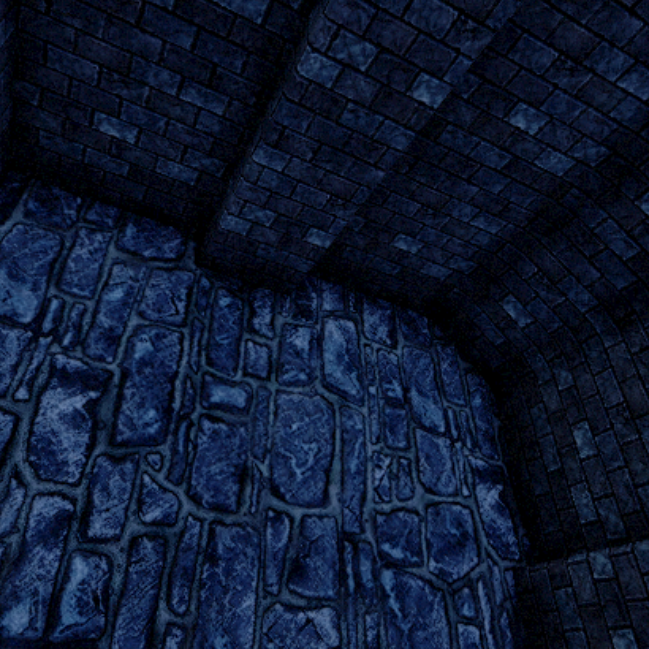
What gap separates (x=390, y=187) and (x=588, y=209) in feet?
5.63

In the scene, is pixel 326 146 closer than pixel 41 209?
Yes

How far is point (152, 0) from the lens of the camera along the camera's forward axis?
3166 millimetres

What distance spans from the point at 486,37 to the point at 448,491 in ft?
12.0

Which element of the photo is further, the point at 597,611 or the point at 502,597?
the point at 502,597

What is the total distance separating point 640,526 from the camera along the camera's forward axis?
414 centimetres

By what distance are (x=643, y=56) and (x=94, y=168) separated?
422 cm

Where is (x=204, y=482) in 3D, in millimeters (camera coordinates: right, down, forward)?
(-889, 1144, 3650)

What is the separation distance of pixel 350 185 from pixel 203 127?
126 centimetres

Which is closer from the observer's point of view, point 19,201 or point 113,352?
point 113,352

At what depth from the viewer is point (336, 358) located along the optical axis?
194 inches

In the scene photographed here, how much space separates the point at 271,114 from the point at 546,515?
13.8 feet

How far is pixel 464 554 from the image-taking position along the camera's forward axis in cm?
448

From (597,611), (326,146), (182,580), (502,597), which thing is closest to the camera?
(182,580)

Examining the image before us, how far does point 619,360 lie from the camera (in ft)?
15.3

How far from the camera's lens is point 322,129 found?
3554 millimetres

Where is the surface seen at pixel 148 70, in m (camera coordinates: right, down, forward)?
(-1.29, -1.84, 3.53)

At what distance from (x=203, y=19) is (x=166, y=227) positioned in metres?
1.95

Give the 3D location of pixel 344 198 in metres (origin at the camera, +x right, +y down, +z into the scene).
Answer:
(0.14, -1.01, 4.07)

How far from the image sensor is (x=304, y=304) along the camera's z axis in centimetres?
510

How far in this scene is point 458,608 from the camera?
4.18m

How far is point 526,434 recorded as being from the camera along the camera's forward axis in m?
5.30

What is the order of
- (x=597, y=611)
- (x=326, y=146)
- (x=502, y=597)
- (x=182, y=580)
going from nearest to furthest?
(x=182, y=580)
(x=326, y=146)
(x=597, y=611)
(x=502, y=597)
